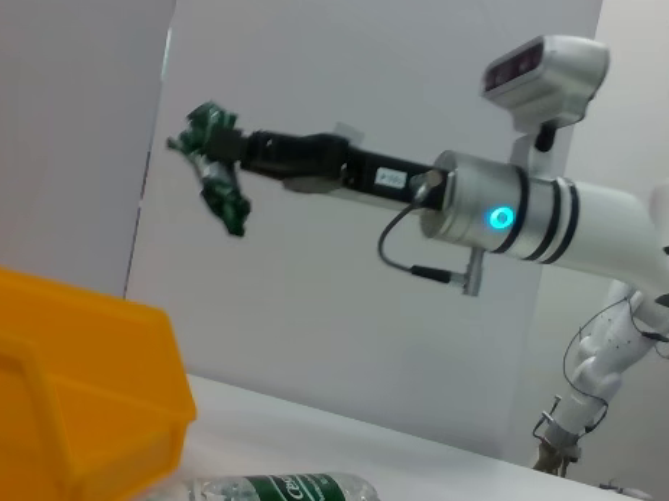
the depth at point 629,487 (centimeters)? Digits only.
247.0

Which is closer to the camera if you compare point 347,467 and the glossy yellow bin at pixel 42,377?
glossy yellow bin at pixel 42,377

Report the point-to-point distance between point 347,467 and the glossy yellow bin at pixel 42,377. Give it in centimeters. Digits only.
32.6

For the log: distance between point 77,130 and point 162,201 (centimeters)? Digits only.
14.6

need distance point 191,44 to point 629,487
Give it in centimeters. Digits only.
205.7

Would you say point 191,44 sits under 37 centimeters away from the camera? Yes or no?
No

